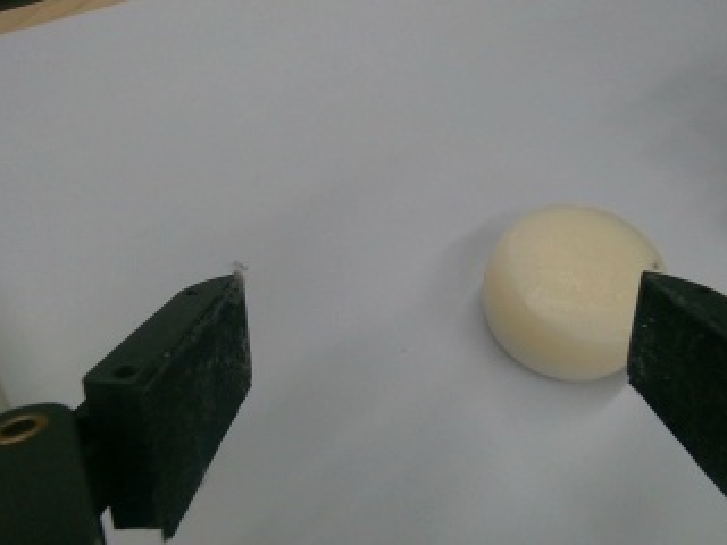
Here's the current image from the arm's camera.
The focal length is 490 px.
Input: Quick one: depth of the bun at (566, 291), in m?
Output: About 0.167m.
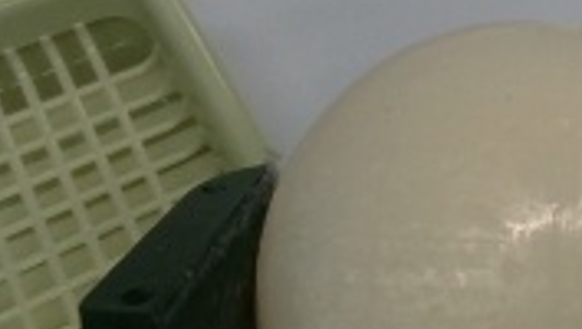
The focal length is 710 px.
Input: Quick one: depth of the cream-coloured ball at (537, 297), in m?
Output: About 0.065m.
